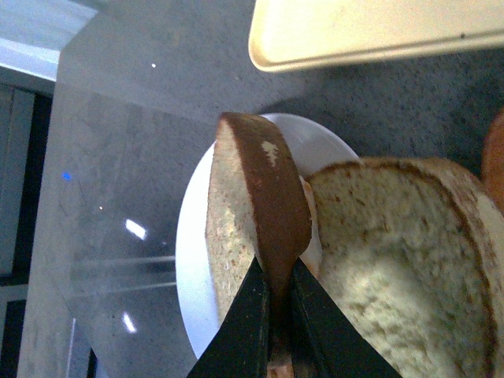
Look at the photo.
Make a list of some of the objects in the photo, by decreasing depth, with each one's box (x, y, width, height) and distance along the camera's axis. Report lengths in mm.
- beige cutting board: [249, 0, 255, 72], 235 mm
- white plate: [176, 113, 182, 245], 184 mm

